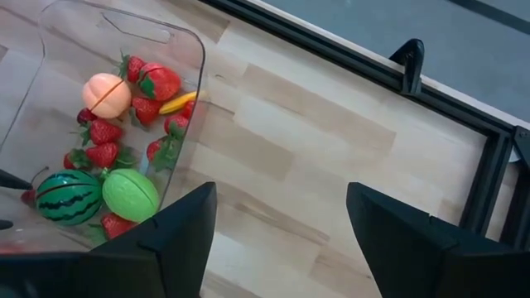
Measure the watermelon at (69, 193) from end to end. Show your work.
Real size: about 6.0 cm
Edge pixels: (69, 169), (69, 225)
Apparent size = 225 - 169 = 56 px
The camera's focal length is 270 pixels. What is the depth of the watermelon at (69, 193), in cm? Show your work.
Distance = focal length * real size / apparent size = 270 * 6.0 / 56 = 28.9 cm
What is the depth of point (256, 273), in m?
0.33
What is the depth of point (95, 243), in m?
0.33
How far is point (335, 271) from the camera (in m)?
0.33
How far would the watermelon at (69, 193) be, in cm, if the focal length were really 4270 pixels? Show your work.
Distance = focal length * real size / apparent size = 4270 * 6.0 / 56 = 457.5 cm
